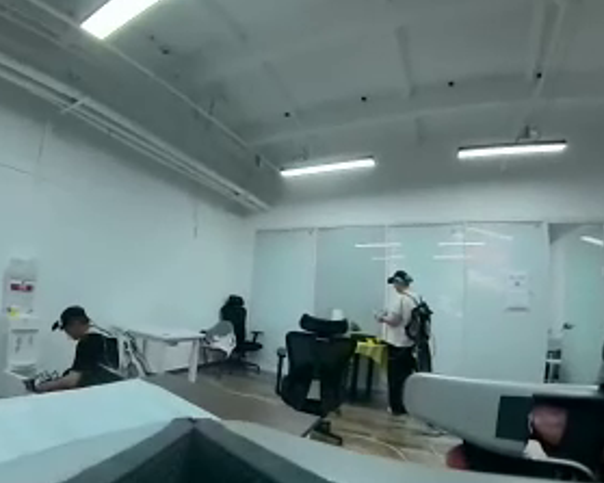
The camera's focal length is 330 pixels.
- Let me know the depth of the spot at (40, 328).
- 220.6 cm
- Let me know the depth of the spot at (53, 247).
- 239.0 cm
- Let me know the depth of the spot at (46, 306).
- 228.7 cm
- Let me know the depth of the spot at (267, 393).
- 391.2 cm
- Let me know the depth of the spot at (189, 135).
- 399.3 cm
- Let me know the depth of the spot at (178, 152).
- 334.7 cm
